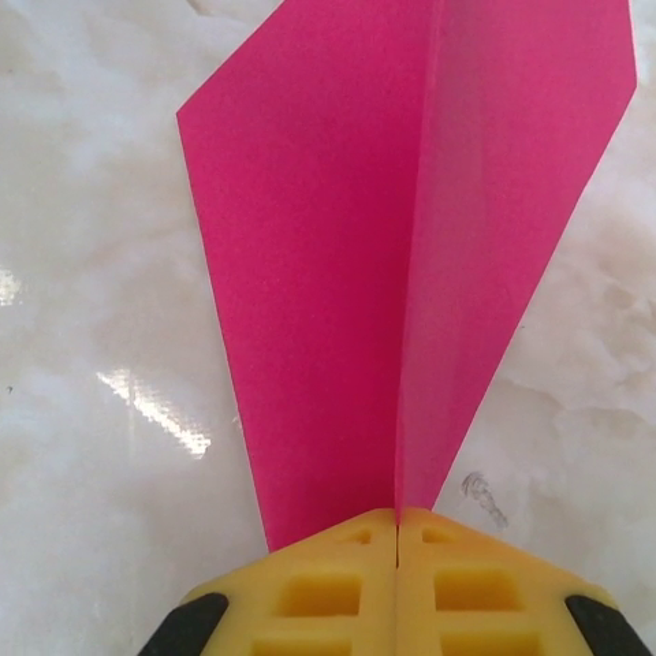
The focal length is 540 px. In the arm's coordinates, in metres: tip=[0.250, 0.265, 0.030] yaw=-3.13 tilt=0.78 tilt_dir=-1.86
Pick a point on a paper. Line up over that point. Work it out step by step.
Paper: at (391, 153)
Spot straight below the gripper: (367, 528)
Gap right in the image ≈ 0.003 m
Gap up in the image ≈ 0.090 m
Image right, in the arm's axes = (cos(yaw), sin(yaw)) = (cos(-3.13), sin(-3.13)) = (-1.000, -0.012)
Image up, in the arm's axes = (-sin(yaw), cos(yaw)) = (0.012, -1.000)
Move = gap right · image right + gap up · image up = 0.003 · (-1.000, -0.012) + 0.090 · (0.012, -1.000) = (-0.002, -0.090) m
New position = tip + move = (0.250, 0.265) + (-0.002, -0.090) = (0.248, 0.175) m
Distance to move = √((-0.002)² + (-0.090)²) = 0.090 m
Lined up already (within 0.02 m)? 0.090 ≥ 0.02, so no
